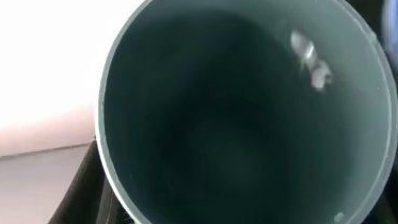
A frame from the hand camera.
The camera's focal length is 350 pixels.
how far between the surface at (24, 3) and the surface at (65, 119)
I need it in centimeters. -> 21.1
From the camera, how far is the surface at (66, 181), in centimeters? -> 55.1
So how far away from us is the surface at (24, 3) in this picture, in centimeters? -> 35.5
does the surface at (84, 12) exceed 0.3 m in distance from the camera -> yes
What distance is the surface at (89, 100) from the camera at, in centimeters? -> 51.0
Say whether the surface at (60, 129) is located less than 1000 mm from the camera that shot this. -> yes
